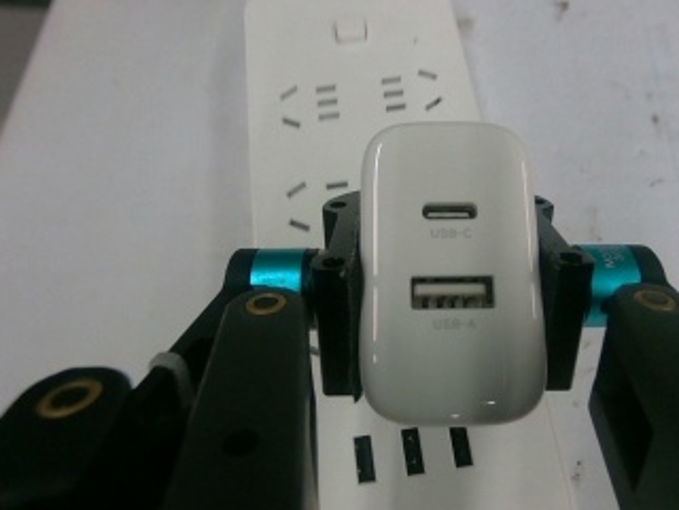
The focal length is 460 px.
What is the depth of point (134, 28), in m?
0.227
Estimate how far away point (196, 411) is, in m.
0.054
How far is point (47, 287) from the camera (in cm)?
18.1
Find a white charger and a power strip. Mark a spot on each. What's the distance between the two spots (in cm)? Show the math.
White charger: at (450, 321), depth ≈ 8.8 cm
Power strip: at (357, 69), depth ≈ 17.9 cm
Offset in the image plane ≈ 8.9 cm
Depth offset = 17.9 - 8.8 = 9.1 cm
Straight-line distance = √(offset in the image plane² + depth offset²) = √(8.9² + 9.1²) = 12.7 cm
